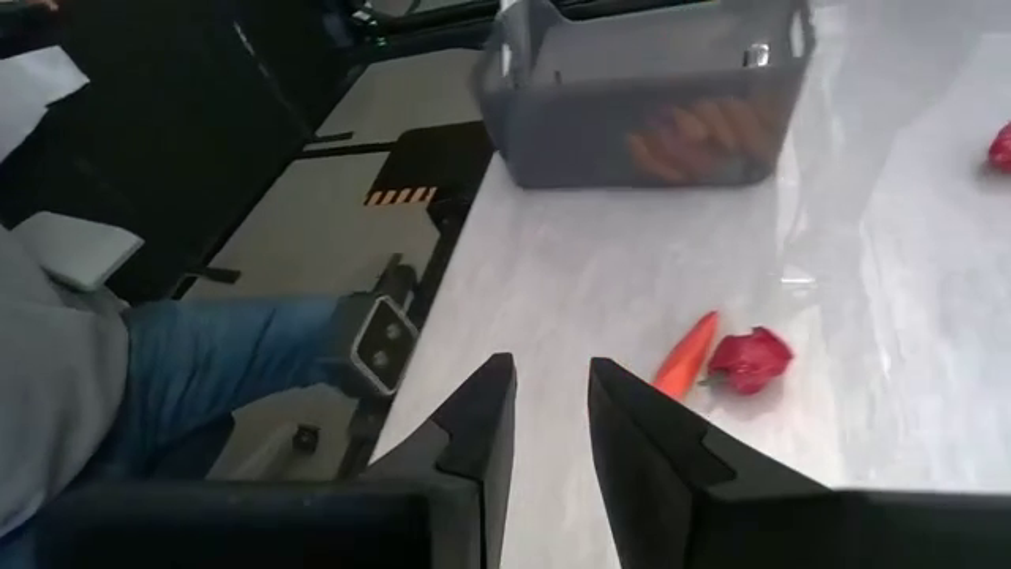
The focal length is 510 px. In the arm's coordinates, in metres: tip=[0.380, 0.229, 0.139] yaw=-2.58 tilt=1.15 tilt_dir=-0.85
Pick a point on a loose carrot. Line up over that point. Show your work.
Loose carrot: pixel (681, 356)
Spot straight below the gripper: (651, 557)
Gap right in the picture ~ 0.030 m
Gap up in the picture ~ 0.080 m
Picture right, in the arm's axes = (cos(yaw), sin(yaw)) = (cos(-2.58), sin(-2.58)) = (-0.846, -0.533)
Picture up, in the arm's axes = (-sin(yaw), cos(yaw)) = (0.533, -0.846)
Move = gap right * picture right + gap up * picture up = 0.030 * (-0.846, -0.533) + 0.080 * (0.533, -0.846) = (0.017, -0.084) m
Target = tip + move = (0.380, 0.229) + (0.017, -0.084) = (0.397, 0.145) m
Distance to move = sqrt(0.017**2 + (-0.084)**2) = 0.086 m
Already lined up (within 0.02 m)? 0.086 >= 0.02, so no
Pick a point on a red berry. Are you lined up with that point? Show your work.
Red berry: pixel (751, 359)
Spot straight below the gripper: (651, 557)
Gap right in the picture ~ 0.059 m
Gap up in the picture ~ 0.067 m
Picture right, in the arm's axes = (cos(yaw), sin(yaw)) = (cos(-2.58), sin(-2.58)) = (-0.846, -0.533)
Picture up, in the arm's axes = (-sin(yaw), cos(yaw)) = (0.533, -0.846)
Move = gap right * picture right + gap up * picture up = 0.059 * (-0.846, -0.533) + 0.067 * (0.533, -0.846) = (-0.014, -0.088) m
Target = tip + move = (0.380, 0.229) + (-0.014, -0.088) = (0.366, 0.141) m
Distance to move = sqrt((-0.014)**2 + (-0.088)**2) = 0.089 m
Lined up (within 0.02 m)? 0.089 >= 0.02, so no
